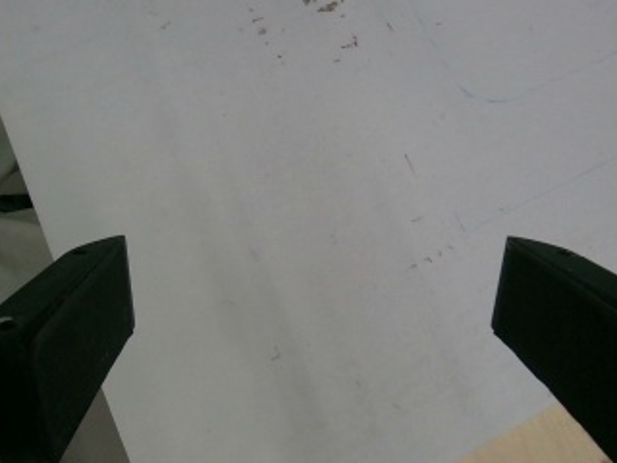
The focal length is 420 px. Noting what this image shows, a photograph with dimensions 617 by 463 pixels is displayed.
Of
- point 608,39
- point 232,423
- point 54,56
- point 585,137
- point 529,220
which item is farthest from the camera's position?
point 608,39

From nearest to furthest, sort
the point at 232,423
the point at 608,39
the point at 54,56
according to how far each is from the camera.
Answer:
1. the point at 232,423
2. the point at 54,56
3. the point at 608,39

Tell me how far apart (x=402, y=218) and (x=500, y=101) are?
123mm

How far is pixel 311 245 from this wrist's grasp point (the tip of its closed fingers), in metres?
0.161

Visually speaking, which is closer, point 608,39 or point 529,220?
point 529,220

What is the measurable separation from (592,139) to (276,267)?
256 mm

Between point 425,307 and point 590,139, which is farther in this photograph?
point 590,139

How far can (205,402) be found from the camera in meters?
0.243

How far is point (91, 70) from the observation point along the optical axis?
0.882 feet

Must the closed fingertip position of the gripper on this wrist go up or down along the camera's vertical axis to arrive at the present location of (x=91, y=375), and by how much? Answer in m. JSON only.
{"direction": "down", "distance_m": 0.020}

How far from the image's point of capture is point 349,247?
0.278m

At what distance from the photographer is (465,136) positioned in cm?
31.0

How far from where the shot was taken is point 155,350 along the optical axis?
0.798ft

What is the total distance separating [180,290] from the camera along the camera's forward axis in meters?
0.253

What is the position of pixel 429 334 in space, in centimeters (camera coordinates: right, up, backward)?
(7.6, -6.6, -27.6)

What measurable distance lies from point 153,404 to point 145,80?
8.18 inches

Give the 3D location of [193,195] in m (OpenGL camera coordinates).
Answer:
(-0.074, 0.023, -0.265)

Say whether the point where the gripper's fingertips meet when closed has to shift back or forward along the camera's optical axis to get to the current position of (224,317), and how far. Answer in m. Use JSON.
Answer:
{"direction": "forward", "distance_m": 0.142}

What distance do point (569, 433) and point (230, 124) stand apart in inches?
11.65

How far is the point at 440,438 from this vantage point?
264 mm

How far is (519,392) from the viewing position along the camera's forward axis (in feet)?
0.915

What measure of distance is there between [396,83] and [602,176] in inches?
6.53

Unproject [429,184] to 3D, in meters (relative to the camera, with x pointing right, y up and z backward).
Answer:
(0.082, 0.033, -0.297)

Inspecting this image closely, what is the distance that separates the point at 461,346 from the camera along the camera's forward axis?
0.278 metres

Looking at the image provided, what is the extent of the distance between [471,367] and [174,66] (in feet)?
0.918

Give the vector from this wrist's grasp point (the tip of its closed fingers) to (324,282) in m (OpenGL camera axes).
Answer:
(0.011, -0.026, -0.157)
